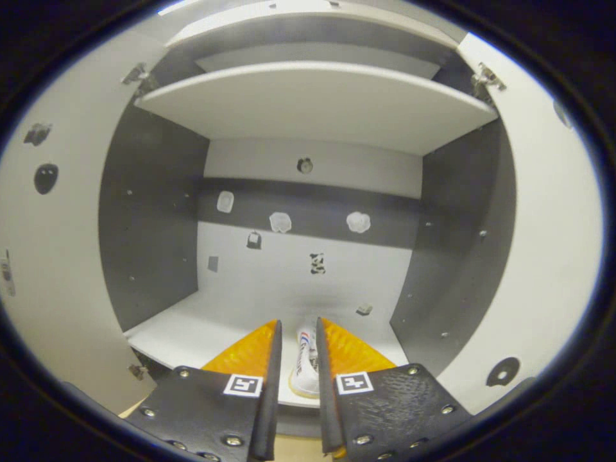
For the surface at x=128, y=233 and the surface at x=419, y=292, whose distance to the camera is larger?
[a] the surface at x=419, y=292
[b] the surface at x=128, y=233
[a]

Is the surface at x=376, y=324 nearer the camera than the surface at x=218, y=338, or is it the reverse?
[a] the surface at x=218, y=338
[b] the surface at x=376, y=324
[a]

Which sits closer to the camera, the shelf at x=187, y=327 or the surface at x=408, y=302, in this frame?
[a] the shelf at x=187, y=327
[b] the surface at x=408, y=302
[a]

